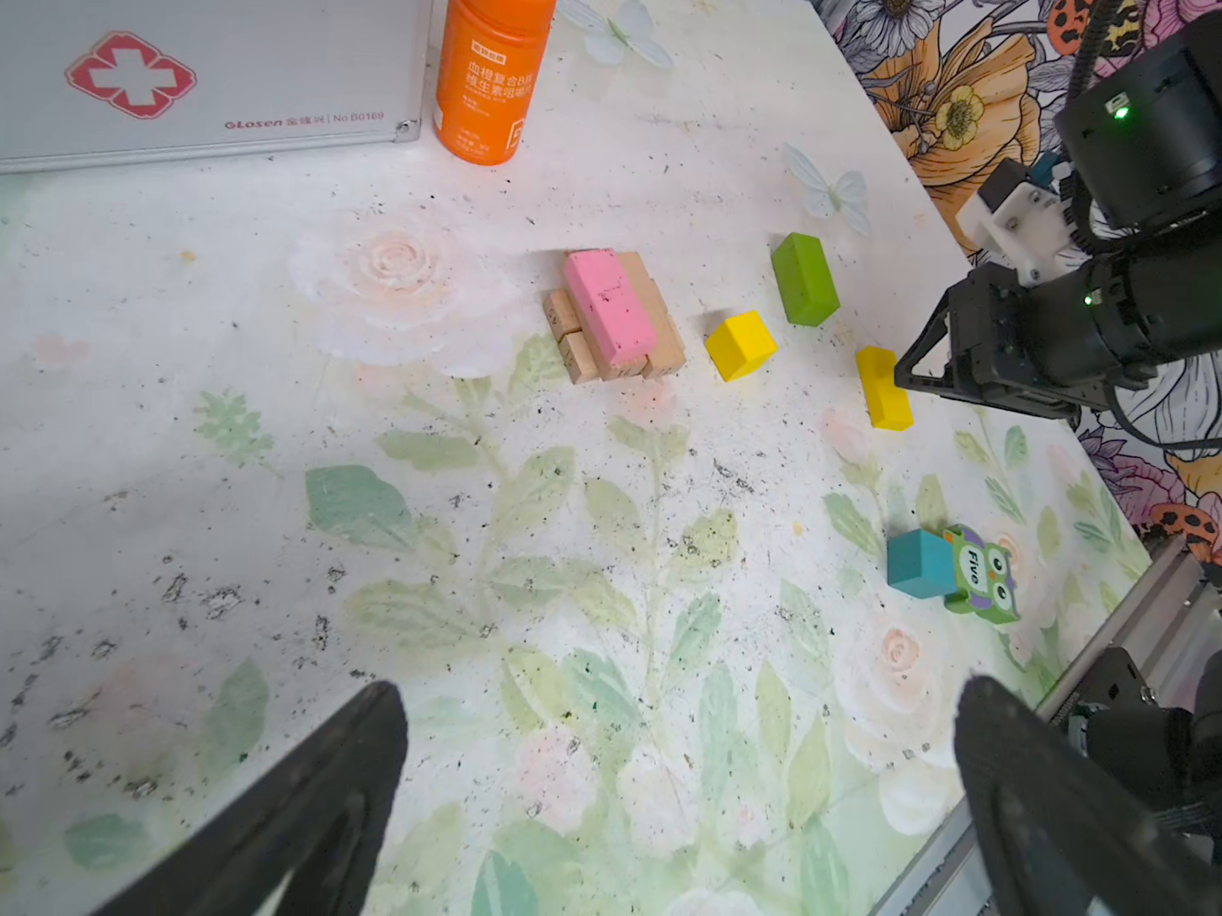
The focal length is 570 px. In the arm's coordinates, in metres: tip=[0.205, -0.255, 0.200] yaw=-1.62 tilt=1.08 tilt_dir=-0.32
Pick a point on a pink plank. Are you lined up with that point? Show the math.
Pink plank: at (606, 316)
Spot straight below the gripper: (476, 749)
Error right in the image ≈ 0.025 m
Error up in the image ≈ 0.187 m
Image right, in the arm's axes = (cos(yaw), sin(yaw)) = (cos(-1.62), sin(-1.62)) = (-0.049, -0.999)
Image up, in the arm's axes = (-sin(yaw), cos(yaw)) = (0.999, -0.049)
Move = error right × image right + error up × image up = 0.025 × (-0.049, -0.999) + 0.187 × (0.999, -0.049) = (0.186, -0.034) m
Target = tip + move = (0.205, -0.255) + (0.186, -0.034) = (0.391, -0.289) m
Distance to move = √(0.186² + (-0.034)²) = 0.189 m
Lined up (within 0.02 m)? 0.189 ≥ 0.02, so no
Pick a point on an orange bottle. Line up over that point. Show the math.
Orange bottle: at (491, 45)
Spot straight below the gripper: (476, 749)
Error right in the image ≈ -0.063 m (measured parallel to the ground, though from here the point appears right of the landing spot)
Error up in the image ≈ 0.297 m
Image right, in the arm's axes = (cos(yaw), sin(yaw)) = (cos(-1.62), sin(-1.62)) = (-0.049, -0.999)
Image up, in the arm's axes = (-sin(yaw), cos(yaw)) = (0.999, -0.049)
Move = error right × image right + error up × image up = -0.063 × (-0.049, -0.999) + 0.297 × (0.999, -0.049) = (0.300, 0.048) m
Target = tip + move = (0.205, -0.255) + (0.300, 0.048) = (0.505, -0.207) m
Distance to move = √(0.300² + 0.048²) = 0.304 m
Lined up before moving (within 0.02 m)? 0.304 ≥ 0.02, so no
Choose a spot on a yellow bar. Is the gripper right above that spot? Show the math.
Yellow bar: at (883, 386)
Spot straight below the gripper: (476, 749)
Error right in the image ≈ 0.257 m
Error up in the image ≈ 0.227 m
Image right, in the arm's axes = (cos(yaw), sin(yaw)) = (cos(-1.62), sin(-1.62)) = (-0.049, -0.999)
Image up, in the arm's axes = (-sin(yaw), cos(yaw)) = (0.999, -0.049)
Move = error right × image right + error up × image up = 0.257 × (-0.049, -0.999) + 0.227 × (0.999, -0.049) = (0.214, -0.268) m
Target = tip + move = (0.205, -0.255) + (0.214, -0.268) = (0.419, -0.523) m
Distance to move = √(0.214² + (-0.268)²) = 0.343 m
Lined up (within 0.02 m)? 0.343 ≥ 0.02, so no
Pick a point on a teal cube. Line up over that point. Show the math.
Teal cube: at (916, 561)
Spot straight below the gripper: (476, 749)
Error right in the image ≈ 0.250 m
Error up in the image ≈ 0.098 m
Image right, in the arm's axes = (cos(yaw), sin(yaw)) = (cos(-1.62), sin(-1.62)) = (-0.049, -0.999)
Image up, in the arm's axes = (-sin(yaw), cos(yaw)) = (0.999, -0.049)
Move = error right × image right + error up × image up = 0.250 × (-0.049, -0.999) + 0.098 × (0.999, -0.049) = (0.086, -0.255) m
Target = tip + move = (0.205, -0.255) + (0.086, -0.255) = (0.291, -0.510) m
Distance to move = √(0.086² + (-0.255)²) = 0.269 m
Lined up before moving (within 0.02 m)? 0.269 ≥ 0.02, so no
